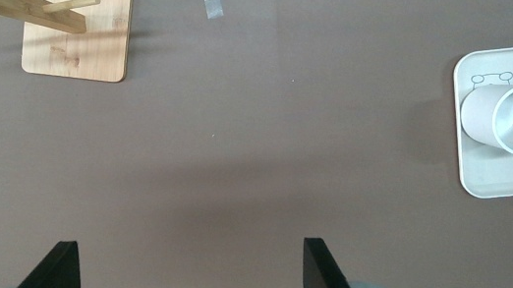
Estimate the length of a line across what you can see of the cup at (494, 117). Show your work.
Real size ≈ 8.2 cm
Edge pixels: (494, 86), (494, 145)
Apparent size = 145 - 86 = 59 px
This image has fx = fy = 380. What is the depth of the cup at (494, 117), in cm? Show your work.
Depth = focal length × real size / apparent size = 380 × 8.2 / 59 = 52.8 cm
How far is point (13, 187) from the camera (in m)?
0.609
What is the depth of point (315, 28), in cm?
56.7
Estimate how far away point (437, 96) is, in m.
0.565
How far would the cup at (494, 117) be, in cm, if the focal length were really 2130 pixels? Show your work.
Depth = focal length × real size / apparent size = 2130 × 8.2 / 59 = 296.0 cm
